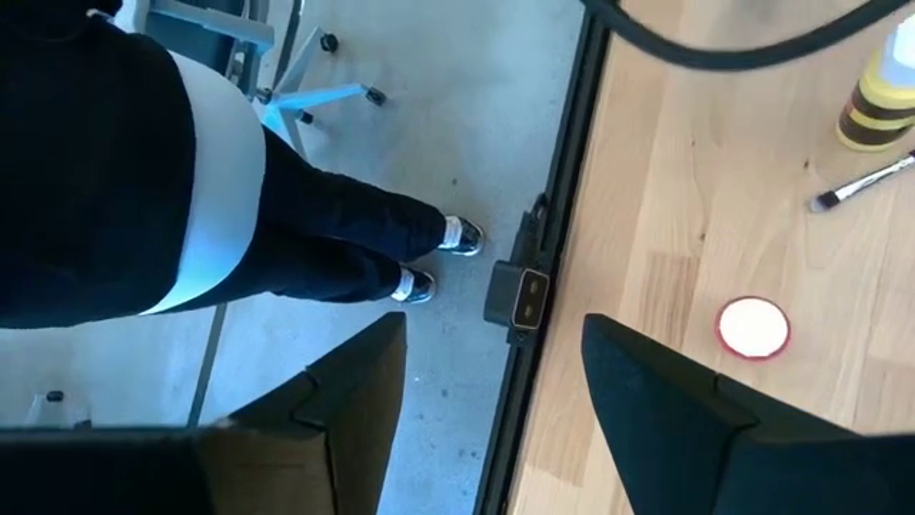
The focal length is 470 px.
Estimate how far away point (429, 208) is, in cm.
118.8
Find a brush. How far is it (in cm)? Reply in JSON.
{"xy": [861, 183], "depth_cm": 27.8}
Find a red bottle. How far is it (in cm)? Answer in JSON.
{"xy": [754, 328], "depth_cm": 21.6}
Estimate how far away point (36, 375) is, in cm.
276.2
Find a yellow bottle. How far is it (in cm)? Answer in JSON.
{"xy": [875, 103], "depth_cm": 23.6}
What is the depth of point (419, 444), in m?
1.36
